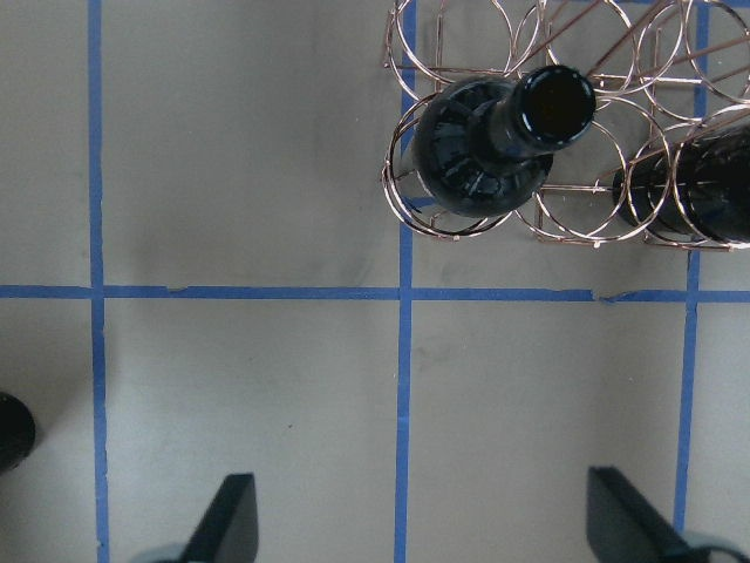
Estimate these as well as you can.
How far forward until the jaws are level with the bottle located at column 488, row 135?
Around 72 mm forward.
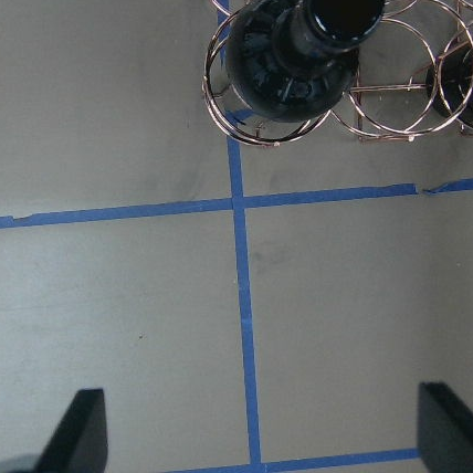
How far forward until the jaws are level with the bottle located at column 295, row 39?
Around 59 mm forward.
